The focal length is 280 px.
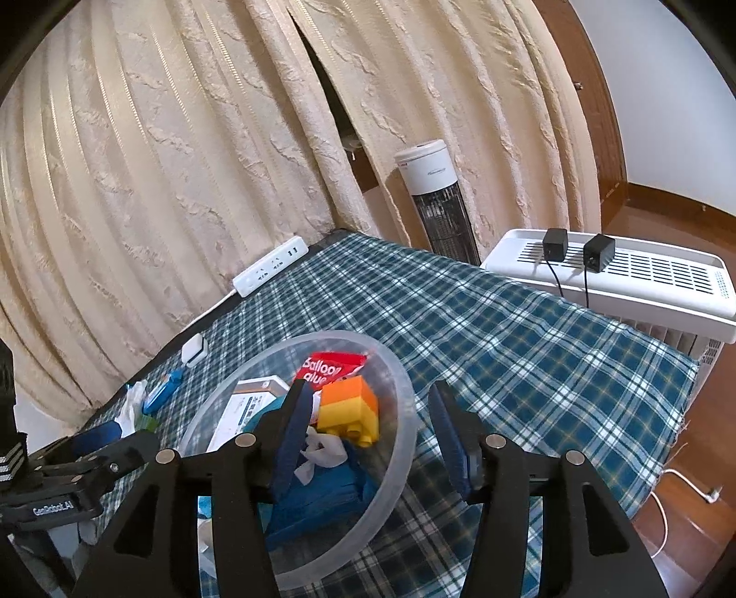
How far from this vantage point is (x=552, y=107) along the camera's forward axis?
639mm

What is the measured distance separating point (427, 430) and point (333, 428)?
0.201 ft

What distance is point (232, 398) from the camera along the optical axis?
9.78 inches

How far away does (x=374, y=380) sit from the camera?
0.222m

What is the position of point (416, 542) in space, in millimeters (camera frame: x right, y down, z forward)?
(26, 126, 116)

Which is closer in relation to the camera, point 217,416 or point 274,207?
point 217,416

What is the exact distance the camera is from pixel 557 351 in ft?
0.551

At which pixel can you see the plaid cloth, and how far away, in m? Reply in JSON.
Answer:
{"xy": [528, 349], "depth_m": 0.183}

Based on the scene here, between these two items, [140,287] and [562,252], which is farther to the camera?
[140,287]

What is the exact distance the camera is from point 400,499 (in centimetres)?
14.1

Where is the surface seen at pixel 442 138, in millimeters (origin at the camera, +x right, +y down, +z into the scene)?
(174, -409, 561)

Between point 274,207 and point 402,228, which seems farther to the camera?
point 402,228

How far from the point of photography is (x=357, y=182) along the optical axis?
2.013ft

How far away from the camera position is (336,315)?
34.4 cm

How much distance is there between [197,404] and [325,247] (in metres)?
0.410

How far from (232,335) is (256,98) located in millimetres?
518

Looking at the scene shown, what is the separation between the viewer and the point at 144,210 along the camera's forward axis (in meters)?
0.444

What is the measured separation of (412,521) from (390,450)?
2.18 inches
